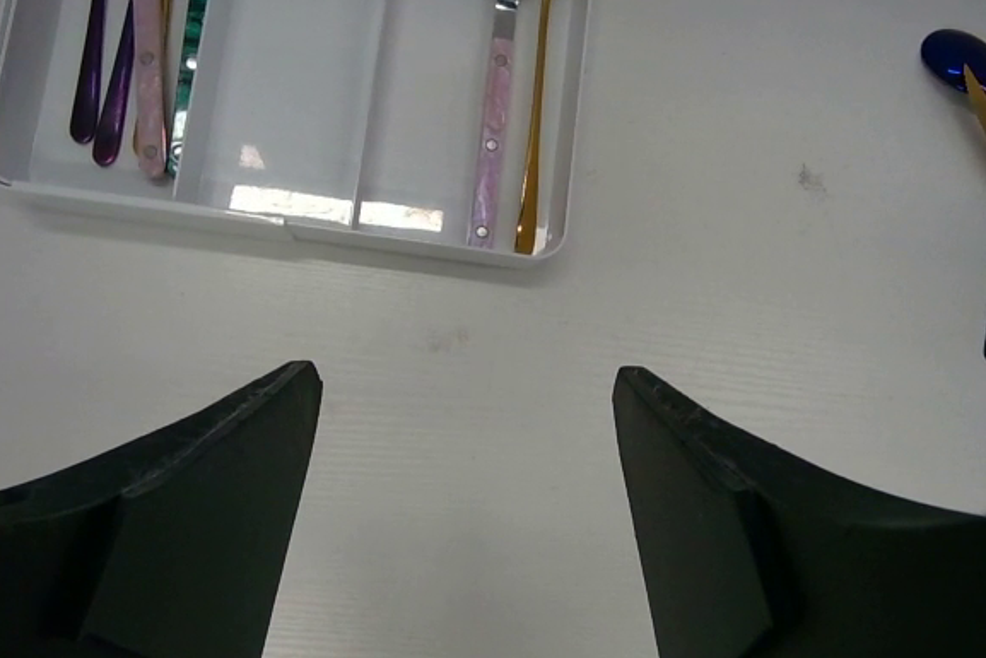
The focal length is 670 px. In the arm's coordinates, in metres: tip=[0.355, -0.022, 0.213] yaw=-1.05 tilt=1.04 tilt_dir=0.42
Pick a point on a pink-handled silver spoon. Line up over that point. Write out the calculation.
Pink-handled silver spoon: pixel (498, 106)
Spot straight below the gripper: (414, 390)
Gap right in the image ~ 0.039 m
Gap up in the image ~ 0.149 m
Image right, in the arm's axes = (cos(yaw), sin(yaw)) = (cos(-1.05), sin(-1.05)) = (0.498, -0.867)
Image up, in the arm's axes = (-sin(yaw), cos(yaw)) = (0.867, 0.498)
Move = gap right * image right + gap up * image up = 0.039 * (0.498, -0.867) + 0.149 * (0.867, 0.498) = (0.149, 0.040) m
Target = tip + move = (0.355, -0.022) + (0.149, 0.040) = (0.504, 0.018) m
Distance to move = sqrt(0.149**2 + 0.040**2) = 0.154 m
Lined up to begin with (within 0.02 m)? 0.154 >= 0.02, so no
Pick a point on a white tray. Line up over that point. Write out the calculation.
White tray: pixel (294, 209)
Spot straight below the gripper: (414, 390)
Gap right in the image ~ -0.063 m
Gap up in the image ~ 0.091 m
Image right, in the arm's axes = (cos(yaw), sin(yaw)) = (cos(-1.05), sin(-1.05)) = (0.498, -0.867)
Image up, in the arm's axes = (-sin(yaw), cos(yaw)) = (0.867, 0.498)
Move = gap right * image right + gap up * image up = -0.063 * (0.498, -0.867) + 0.091 * (0.867, 0.498) = (0.048, 0.100) m
Target = tip + move = (0.355, -0.022) + (0.048, 0.100) = (0.403, 0.078) m
Distance to move = sqrt(0.048**2 + 0.100**2) = 0.111 m
Lined up to begin with (within 0.02 m)? 0.111 >= 0.02, so no
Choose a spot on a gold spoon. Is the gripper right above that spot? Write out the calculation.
Gold spoon: pixel (540, 72)
Spot straight below the gripper: (414, 390)
Gap right in the image ~ 0.063 m
Gap up in the image ~ 0.169 m
Image right, in the arm's axes = (cos(yaw), sin(yaw)) = (cos(-1.05), sin(-1.05)) = (0.498, -0.867)
Image up, in the arm's axes = (-sin(yaw), cos(yaw)) = (0.867, 0.498)
Move = gap right * image right + gap up * image up = 0.063 * (0.498, -0.867) + 0.169 * (0.867, 0.498) = (0.178, 0.030) m
Target = tip + move = (0.355, -0.022) + (0.178, 0.030) = (0.533, 0.008) m
Distance to move = sqrt(0.178**2 + 0.030**2) = 0.181 m
Lined up (within 0.02 m)? 0.181 >= 0.02, so no
